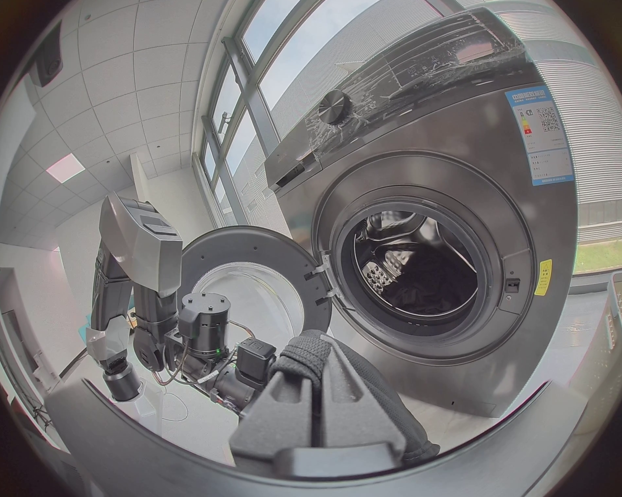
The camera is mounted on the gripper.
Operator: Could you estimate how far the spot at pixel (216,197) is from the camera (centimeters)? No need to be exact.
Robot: 343
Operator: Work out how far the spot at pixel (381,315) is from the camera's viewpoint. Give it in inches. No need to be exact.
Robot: 16
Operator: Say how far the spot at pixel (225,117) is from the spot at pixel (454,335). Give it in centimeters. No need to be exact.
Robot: 268
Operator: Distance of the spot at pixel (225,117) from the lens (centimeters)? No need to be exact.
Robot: 167
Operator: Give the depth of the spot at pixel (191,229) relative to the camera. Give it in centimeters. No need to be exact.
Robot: 328
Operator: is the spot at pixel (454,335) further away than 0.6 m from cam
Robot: No
